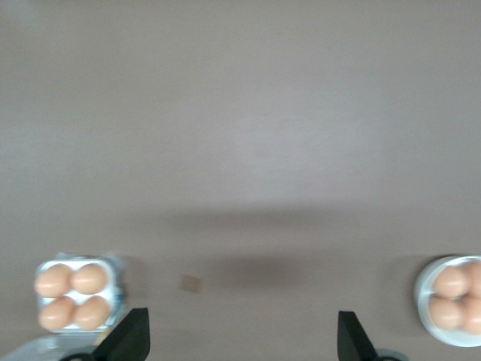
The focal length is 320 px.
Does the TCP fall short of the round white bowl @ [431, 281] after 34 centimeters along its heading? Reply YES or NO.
NO
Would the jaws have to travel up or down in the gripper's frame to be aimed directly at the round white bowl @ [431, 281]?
down
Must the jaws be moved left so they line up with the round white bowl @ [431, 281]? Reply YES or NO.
NO
